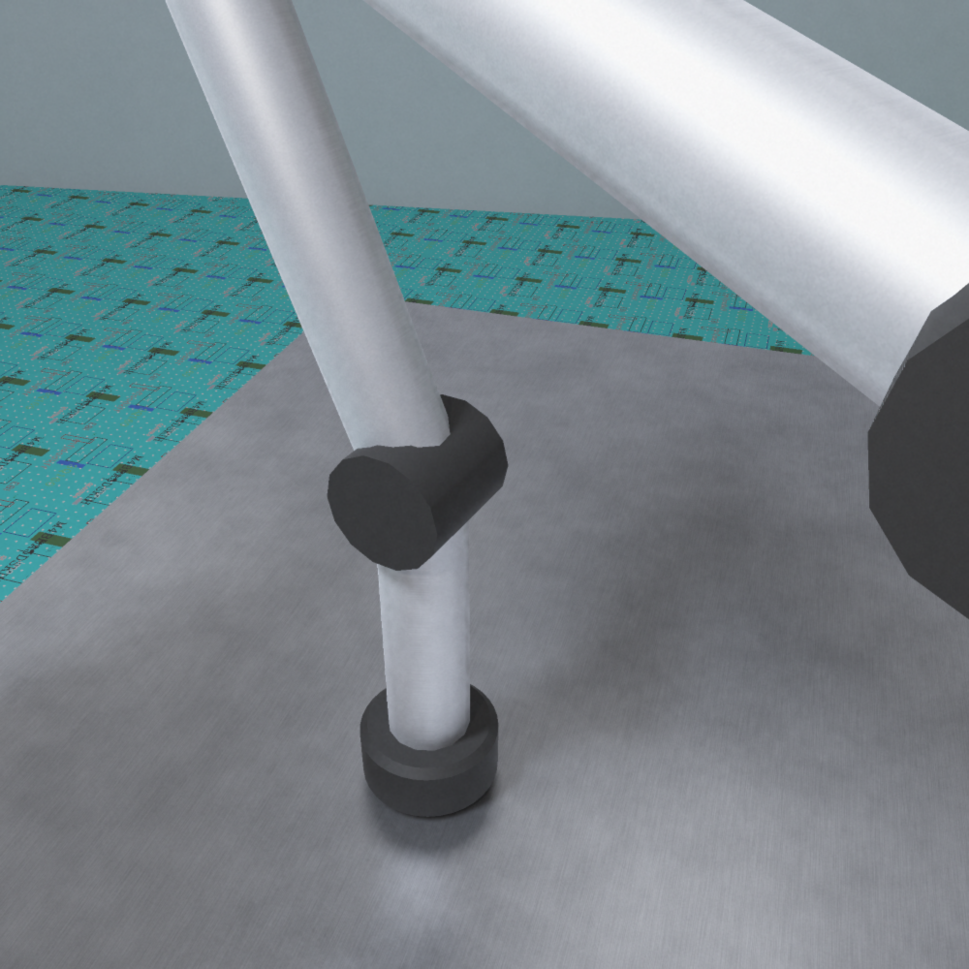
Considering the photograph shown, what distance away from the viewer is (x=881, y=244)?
0.14 metres

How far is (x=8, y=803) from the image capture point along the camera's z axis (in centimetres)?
48.9

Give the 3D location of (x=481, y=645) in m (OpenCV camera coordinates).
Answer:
(-0.002, 0.098, 0.586)

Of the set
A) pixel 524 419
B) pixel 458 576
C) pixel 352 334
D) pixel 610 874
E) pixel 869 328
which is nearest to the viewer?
pixel 869 328

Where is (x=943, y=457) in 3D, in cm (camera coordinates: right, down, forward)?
(6.1, -0.4, 13.0)

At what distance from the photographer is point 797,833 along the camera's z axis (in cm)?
47.6

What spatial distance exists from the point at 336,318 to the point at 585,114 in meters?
0.20

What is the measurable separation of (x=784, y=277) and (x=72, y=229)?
3.78 m

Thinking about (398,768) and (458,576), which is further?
(398,768)

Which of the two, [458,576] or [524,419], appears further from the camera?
[524,419]

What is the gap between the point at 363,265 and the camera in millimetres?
362

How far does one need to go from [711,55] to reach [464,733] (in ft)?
1.24

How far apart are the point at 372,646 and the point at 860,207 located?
47.8 cm

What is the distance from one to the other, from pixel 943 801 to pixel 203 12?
0.49 meters

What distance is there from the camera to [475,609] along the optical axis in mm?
614

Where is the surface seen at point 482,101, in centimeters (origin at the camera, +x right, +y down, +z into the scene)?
(-0.9, -136.9, 346.5)

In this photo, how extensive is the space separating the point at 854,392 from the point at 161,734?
638 millimetres

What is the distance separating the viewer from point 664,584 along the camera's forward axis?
635mm

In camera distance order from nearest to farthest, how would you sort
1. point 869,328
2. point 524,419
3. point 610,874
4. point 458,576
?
point 869,328 < point 458,576 < point 610,874 < point 524,419

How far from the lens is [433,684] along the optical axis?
45.0 centimetres

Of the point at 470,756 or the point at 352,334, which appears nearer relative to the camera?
the point at 352,334

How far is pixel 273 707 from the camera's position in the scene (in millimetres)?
544

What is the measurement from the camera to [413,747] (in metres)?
0.47
